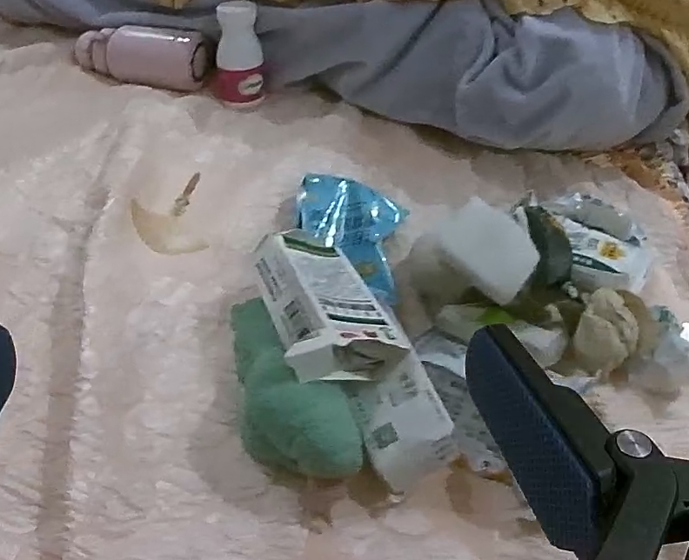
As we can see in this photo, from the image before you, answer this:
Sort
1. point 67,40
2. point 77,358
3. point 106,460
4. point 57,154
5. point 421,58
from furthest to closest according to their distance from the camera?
point 67,40
point 421,58
point 57,154
point 77,358
point 106,460

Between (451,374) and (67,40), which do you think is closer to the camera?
(451,374)

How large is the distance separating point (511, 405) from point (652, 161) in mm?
496

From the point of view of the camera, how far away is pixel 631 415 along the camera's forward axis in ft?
0.999

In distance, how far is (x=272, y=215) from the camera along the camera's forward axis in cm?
42.7

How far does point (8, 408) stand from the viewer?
0.260 metres

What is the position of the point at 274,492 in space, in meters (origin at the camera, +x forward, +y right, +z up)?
(0.265, -0.032, -0.113)

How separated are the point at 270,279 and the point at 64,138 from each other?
0.286 meters

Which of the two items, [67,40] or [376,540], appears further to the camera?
[67,40]

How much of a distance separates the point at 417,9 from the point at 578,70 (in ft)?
0.532

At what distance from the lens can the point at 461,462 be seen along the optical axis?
11.34 inches

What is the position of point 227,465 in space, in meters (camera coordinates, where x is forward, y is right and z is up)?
(0.273, -0.058, -0.102)

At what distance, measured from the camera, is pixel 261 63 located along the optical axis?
1.695ft

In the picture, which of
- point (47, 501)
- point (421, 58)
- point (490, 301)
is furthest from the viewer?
point (421, 58)

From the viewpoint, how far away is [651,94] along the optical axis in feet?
1.481

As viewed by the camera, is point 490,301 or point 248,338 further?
point 490,301

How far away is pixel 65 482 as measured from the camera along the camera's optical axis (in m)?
0.238

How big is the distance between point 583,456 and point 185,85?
541 mm

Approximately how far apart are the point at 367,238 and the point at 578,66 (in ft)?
0.794

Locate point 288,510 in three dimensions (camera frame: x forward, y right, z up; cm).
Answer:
(25.9, -2.4, -12.0)

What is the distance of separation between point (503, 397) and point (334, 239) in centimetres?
28.8

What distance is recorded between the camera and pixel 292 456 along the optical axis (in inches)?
10.07

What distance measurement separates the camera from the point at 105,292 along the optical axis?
32.1 centimetres
